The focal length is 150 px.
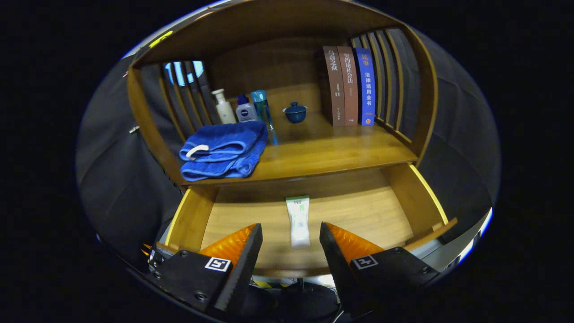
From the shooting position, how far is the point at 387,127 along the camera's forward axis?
1.032 feet

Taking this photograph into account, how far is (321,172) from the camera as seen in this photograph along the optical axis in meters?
0.239

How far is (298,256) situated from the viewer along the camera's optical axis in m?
0.237

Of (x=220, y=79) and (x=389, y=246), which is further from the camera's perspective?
(x=220, y=79)

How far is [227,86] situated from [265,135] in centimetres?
30.0

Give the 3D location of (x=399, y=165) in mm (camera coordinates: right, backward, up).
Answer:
(252, -272, 5)

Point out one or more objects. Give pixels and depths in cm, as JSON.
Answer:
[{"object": "blue lidded cup", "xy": [295, 112], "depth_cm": 38.4}, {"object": "folded blue towel", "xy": [224, 150], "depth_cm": 26.3}, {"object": "tall blue bottle", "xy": [262, 110], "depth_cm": 36.8}, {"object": "wooden drawer", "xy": [193, 220], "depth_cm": 25.9}, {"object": "white pump bottle", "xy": [223, 106], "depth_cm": 35.8}]

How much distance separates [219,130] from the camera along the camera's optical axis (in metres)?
0.313

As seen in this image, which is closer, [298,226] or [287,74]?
[298,226]

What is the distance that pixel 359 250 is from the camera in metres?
0.081

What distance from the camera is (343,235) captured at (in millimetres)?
108

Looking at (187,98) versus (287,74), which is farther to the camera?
(287,74)

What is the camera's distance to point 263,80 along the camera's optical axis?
41.3 cm

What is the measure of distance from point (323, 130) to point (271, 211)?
0.876ft

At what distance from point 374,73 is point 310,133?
27.5cm

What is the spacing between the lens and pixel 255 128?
1.006 ft

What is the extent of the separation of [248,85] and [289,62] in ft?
0.550

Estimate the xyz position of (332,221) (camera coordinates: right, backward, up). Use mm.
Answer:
(89, -283, -132)
